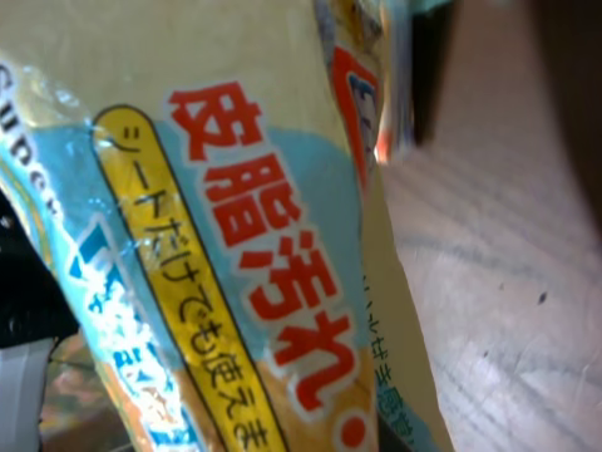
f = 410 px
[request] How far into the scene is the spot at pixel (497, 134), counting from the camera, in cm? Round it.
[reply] 19 centimeters
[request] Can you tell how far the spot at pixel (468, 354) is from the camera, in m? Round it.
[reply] 0.21 meters
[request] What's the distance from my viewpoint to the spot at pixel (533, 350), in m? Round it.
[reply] 0.19 meters
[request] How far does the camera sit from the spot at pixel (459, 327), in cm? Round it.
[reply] 21 centimeters
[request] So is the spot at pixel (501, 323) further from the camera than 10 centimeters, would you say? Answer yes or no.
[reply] Yes
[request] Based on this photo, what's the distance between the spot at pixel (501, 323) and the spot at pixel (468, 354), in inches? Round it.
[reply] 1 inch
